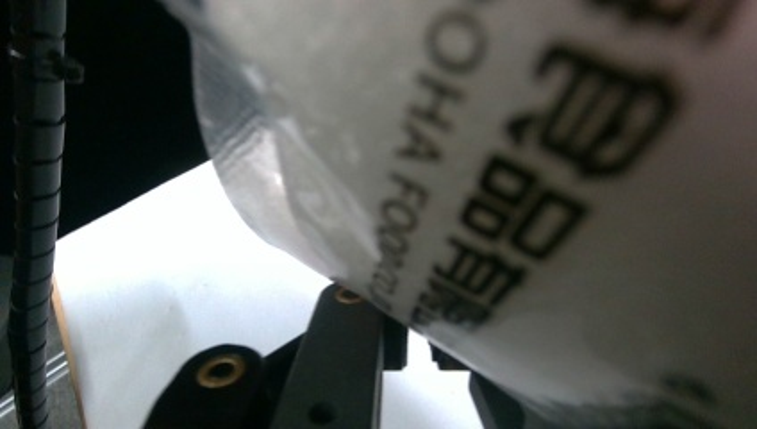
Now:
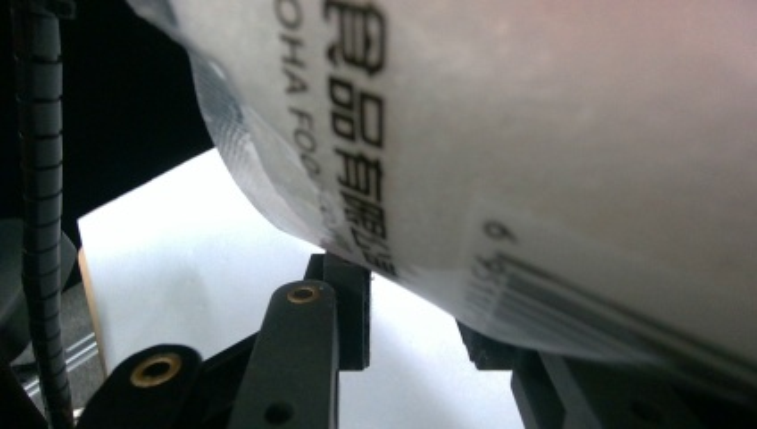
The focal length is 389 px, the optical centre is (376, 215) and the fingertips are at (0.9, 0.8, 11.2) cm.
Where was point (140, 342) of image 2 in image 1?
[117, 376]
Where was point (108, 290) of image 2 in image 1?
[82, 318]
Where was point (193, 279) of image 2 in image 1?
[172, 306]
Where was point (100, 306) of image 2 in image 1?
[74, 335]
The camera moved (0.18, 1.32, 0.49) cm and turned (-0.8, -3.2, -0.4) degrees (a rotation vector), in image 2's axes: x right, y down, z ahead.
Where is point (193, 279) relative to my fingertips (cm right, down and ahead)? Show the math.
Match in image 1: (172, 306)
Lens distortion: small
Corrected for the turn = (172, 306) rotated by (0.8, 3.2, 0.4) degrees = (199, 297)
Disparity in y = 297 - 279 = 18 px
Pixels from centre = 297 - 215 = 82 px
Depth = (focal length * move down - pixels from centre * move ahead) / disparity = (389 * 1.32 - 82 * 0.49) / 18 = (513.48 - 40.18) / 18 = 473.3 / 18 = 26.3 cm
Right of the camera = (x - centre x) * depth / focal length = (193 - 376) * 26.3 / 389 = -12.4 cm
Down from the camera = (y - centre y) * depth / focal length = (279 - 215) * 26.3 / 389 = 4.3 cm
Offset = (right, down, depth) - fingertips = (-12.4, 4.3, 26.3) - (0.9, 0.8, 11.2) = (-13.3, 3.5, 15.1) cm
Would closing now pinch that exact spot? no
